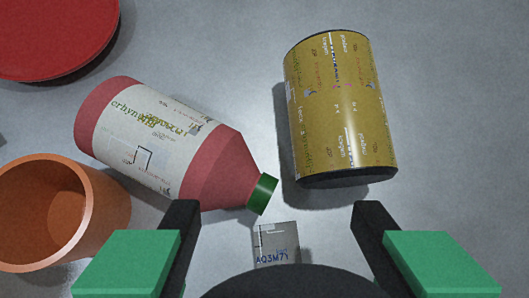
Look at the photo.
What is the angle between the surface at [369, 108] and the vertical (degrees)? About 72°.
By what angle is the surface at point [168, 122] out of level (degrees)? About 16°.
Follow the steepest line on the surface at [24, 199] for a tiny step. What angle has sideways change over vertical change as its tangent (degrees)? About 1°.
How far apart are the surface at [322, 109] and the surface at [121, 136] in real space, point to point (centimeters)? About 13 cm.
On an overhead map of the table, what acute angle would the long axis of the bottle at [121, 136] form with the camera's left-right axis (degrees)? About 27°.
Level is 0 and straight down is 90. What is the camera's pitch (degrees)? About 74°.
